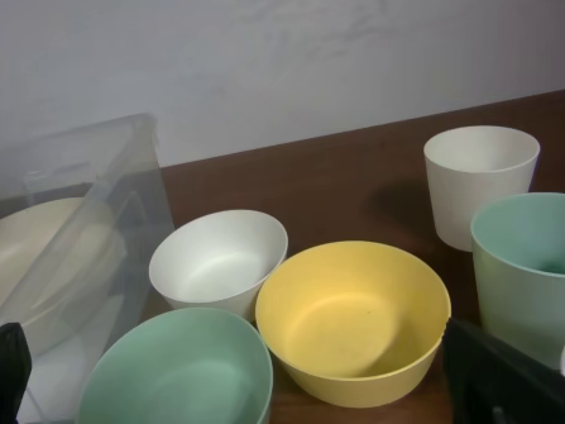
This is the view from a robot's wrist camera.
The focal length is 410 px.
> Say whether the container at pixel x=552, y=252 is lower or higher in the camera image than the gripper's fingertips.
Higher
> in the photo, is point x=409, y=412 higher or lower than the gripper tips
Lower
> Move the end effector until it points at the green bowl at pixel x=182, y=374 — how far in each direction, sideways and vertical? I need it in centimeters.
3.2 cm left; 17.0 cm down
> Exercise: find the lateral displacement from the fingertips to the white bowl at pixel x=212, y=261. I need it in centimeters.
1.4 cm left
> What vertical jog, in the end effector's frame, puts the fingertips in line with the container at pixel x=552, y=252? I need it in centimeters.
7.0 cm down
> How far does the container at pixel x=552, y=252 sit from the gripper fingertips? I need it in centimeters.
26.6 cm
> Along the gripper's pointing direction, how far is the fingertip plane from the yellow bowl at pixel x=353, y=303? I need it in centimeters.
18.2 cm
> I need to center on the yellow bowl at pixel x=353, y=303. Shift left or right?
Right
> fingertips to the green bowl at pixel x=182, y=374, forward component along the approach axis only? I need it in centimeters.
14.4 cm
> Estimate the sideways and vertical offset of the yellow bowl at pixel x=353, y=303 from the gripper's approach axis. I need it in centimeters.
9.8 cm right; 13.6 cm down
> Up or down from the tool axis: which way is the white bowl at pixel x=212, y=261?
Down
